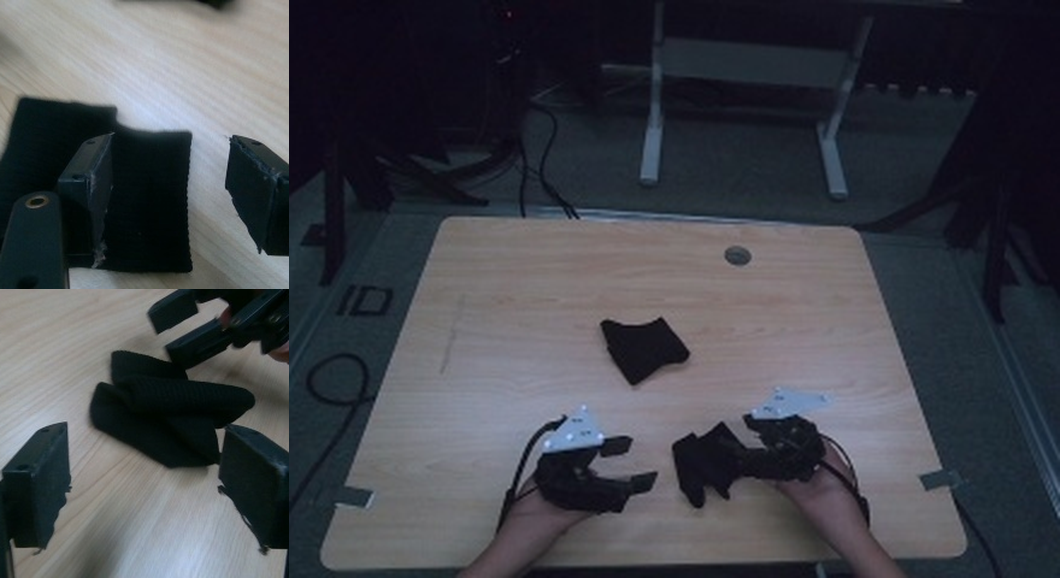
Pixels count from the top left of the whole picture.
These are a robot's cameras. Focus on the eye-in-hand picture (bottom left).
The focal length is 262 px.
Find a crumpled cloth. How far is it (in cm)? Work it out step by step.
Position in the image: (168, 418)
Endpoints: (96, 388), (214, 430)
Apparent size = sqrt((214 - 96)^2 + (430 - 388)^2) = 125 px
Actual size ≈ 9.2 cm
Depth = focal length * actual size / apparent size = 262 * 9.2 / 125 = 19.3 cm
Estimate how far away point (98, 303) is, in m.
0.291
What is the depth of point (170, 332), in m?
0.300
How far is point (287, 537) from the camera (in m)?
0.071
